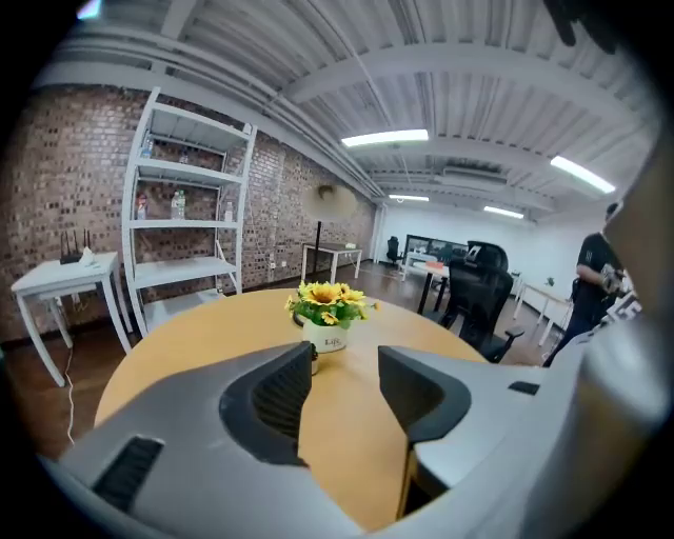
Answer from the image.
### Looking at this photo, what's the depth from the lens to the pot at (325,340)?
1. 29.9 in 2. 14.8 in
2.

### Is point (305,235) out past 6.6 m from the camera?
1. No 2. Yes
1.

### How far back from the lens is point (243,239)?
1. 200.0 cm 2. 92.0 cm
1.

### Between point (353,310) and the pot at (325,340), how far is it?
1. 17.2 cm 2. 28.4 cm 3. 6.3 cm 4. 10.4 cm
4.

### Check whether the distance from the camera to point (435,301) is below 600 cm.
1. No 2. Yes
2.

